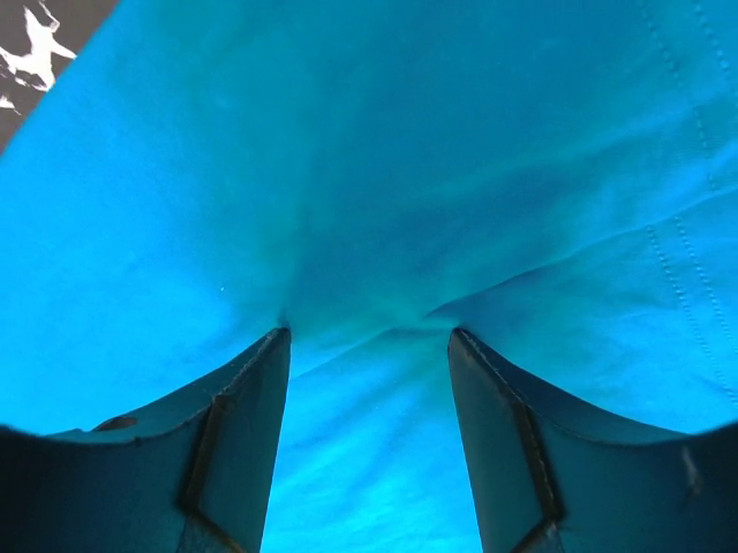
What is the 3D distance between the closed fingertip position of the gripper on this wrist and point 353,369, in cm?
2.0

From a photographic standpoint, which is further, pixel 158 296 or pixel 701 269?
pixel 158 296

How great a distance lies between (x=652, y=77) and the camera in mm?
101

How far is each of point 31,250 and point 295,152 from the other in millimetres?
106

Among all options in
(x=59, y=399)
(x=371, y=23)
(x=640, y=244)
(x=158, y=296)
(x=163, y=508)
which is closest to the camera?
(x=163, y=508)

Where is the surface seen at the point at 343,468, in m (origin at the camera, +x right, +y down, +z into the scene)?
(-0.013, 0.082, 0.198)

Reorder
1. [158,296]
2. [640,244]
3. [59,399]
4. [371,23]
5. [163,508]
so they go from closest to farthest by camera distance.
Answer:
[163,508]
[371,23]
[640,244]
[158,296]
[59,399]

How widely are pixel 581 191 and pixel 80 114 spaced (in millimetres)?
140

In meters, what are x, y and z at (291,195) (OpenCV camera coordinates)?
(-0.023, -0.024, 0.128)

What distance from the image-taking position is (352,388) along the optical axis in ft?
0.554

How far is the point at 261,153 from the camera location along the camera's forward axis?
122 mm

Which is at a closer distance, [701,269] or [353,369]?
[701,269]

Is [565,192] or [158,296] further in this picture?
[158,296]

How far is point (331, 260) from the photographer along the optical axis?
0.454ft

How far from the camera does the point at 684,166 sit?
11.0 centimetres

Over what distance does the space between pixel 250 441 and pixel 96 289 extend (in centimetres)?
9.7

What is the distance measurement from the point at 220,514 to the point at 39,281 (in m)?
0.129

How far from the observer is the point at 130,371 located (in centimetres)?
18.2

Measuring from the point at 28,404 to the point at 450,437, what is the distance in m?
0.192

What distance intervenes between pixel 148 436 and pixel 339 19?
9.3 centimetres

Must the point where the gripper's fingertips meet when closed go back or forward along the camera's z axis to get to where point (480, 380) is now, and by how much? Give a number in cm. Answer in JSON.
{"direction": "back", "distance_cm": 4.0}

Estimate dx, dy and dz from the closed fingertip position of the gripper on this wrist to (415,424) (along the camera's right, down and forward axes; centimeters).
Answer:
(1.8, 3.6, 2.5)

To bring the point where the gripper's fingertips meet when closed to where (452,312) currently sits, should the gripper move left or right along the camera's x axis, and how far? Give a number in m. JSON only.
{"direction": "right", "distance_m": 0.027}

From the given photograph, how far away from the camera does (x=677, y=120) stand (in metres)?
0.105

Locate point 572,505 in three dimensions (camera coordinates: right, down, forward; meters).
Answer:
(0.027, 0.031, 0.061)

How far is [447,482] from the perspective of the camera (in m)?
0.192

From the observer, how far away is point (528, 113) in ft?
0.351
